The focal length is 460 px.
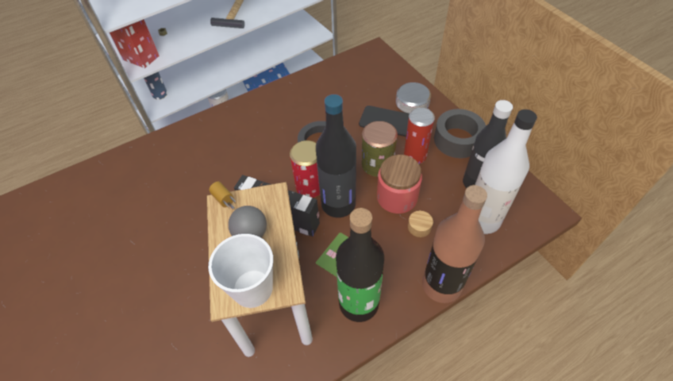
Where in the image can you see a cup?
(244, 269)

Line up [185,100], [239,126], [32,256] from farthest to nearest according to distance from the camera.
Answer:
[185,100] → [239,126] → [32,256]

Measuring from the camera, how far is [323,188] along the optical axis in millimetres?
905

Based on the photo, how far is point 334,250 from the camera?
925mm

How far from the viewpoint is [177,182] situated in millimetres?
1041

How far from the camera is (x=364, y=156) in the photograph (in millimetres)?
997

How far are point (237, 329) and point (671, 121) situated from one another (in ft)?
3.221

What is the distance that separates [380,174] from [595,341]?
99.0 centimetres

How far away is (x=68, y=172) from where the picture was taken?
3.502 ft

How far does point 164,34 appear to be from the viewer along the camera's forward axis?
150.0cm

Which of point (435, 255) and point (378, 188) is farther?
point (378, 188)

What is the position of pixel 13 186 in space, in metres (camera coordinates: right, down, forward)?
(-1.298, -0.018, 1.828)

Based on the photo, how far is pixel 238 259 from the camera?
2.062 feet

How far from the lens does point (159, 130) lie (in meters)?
1.138

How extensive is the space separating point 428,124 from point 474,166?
0.426 feet

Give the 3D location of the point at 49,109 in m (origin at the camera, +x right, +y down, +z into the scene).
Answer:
(-1.310, -0.368, 2.079)

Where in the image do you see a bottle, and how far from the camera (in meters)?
(359, 269), 0.677 meters

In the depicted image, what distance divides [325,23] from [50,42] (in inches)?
56.70

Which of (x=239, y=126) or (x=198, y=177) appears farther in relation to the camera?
(x=239, y=126)

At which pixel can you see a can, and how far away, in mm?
(413,97), 1129 mm
